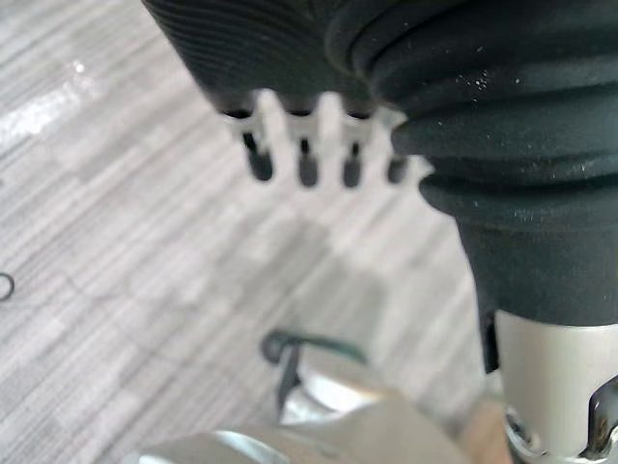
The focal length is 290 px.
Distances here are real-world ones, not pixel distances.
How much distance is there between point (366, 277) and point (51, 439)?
546mm

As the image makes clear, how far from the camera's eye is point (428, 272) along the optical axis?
1.886 feet

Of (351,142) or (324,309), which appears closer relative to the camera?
(351,142)

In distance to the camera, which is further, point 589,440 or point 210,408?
point 210,408

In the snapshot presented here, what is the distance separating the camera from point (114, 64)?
0.548 meters

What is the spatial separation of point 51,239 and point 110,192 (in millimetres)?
113

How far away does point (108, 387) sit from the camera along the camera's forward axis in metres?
0.449

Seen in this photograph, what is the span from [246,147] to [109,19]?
2.212 feet

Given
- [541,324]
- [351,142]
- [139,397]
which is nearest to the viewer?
[541,324]

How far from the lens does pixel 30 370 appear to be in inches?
17.11

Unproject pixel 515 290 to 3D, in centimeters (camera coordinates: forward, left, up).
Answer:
(6.9, -4.6, -1.2)

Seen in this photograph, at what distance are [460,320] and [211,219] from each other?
0.503 m

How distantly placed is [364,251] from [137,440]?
0.474 m

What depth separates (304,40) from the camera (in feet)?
0.241

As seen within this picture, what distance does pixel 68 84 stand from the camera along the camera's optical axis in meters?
0.525

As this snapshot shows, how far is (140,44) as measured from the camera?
56.4 centimetres

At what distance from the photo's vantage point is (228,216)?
1.734 feet

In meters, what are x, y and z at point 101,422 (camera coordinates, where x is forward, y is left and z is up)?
(0.439, 0.325, -0.274)

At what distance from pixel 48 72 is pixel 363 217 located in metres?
0.632

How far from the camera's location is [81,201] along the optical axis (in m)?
0.491

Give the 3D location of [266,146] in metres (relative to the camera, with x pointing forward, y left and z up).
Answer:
(0.148, 0.026, 0.047)

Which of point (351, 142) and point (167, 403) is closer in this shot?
point (351, 142)

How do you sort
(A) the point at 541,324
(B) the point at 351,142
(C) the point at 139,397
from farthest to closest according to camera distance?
(C) the point at 139,397 > (B) the point at 351,142 > (A) the point at 541,324
